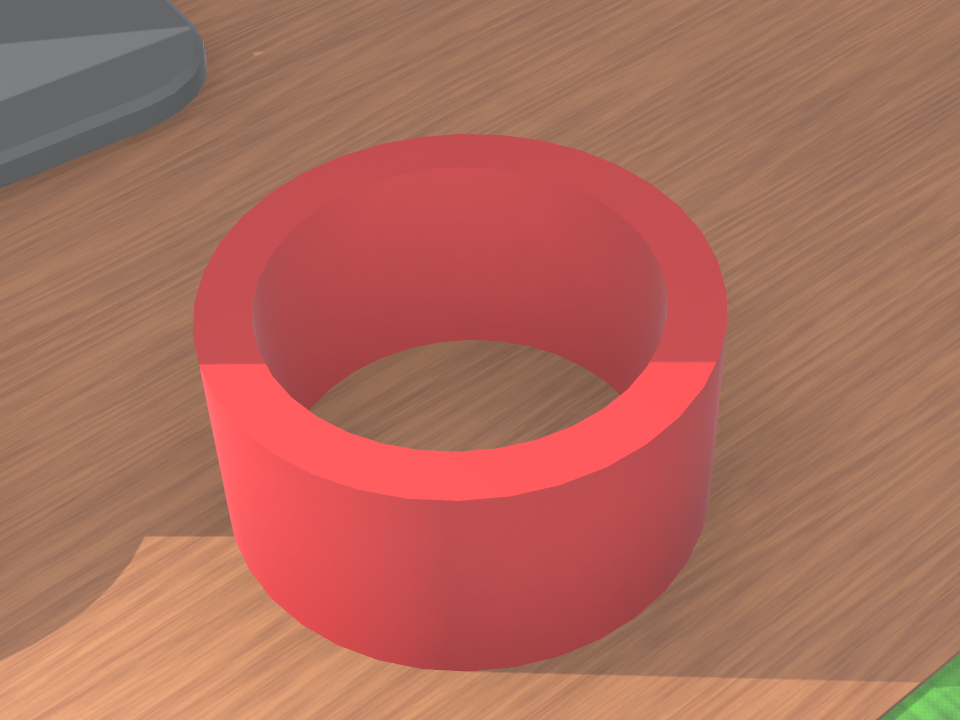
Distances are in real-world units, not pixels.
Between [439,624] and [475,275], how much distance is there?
87 millimetres

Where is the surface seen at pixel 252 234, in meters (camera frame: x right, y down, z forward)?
(-0.044, -0.024, 0.331)

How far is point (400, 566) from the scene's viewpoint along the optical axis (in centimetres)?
29.6

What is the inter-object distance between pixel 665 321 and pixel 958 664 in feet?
0.270

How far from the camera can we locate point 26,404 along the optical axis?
367 millimetres

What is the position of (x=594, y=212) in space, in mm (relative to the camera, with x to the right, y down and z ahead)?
(22, -29, 338)

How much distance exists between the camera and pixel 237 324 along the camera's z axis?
31.3 cm

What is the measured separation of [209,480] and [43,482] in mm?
34

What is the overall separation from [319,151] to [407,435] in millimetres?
99

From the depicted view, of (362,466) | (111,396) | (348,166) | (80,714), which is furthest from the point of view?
(111,396)

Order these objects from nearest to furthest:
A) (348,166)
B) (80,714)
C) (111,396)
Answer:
(80,714), (348,166), (111,396)

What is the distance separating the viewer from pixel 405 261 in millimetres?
358

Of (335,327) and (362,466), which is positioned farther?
(335,327)

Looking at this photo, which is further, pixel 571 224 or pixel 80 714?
pixel 571 224

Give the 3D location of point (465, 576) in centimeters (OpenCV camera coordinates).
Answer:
(-0.2, 3.7, 29.6)

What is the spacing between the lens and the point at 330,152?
42.6 centimetres

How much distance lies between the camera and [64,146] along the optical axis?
420mm

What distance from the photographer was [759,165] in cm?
41.7

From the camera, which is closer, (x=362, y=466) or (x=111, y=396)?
(x=362, y=466)

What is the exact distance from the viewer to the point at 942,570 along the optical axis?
1.080 ft

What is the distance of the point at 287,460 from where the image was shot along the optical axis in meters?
0.289

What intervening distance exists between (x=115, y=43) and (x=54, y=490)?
14.3cm

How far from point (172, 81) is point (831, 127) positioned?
0.164m
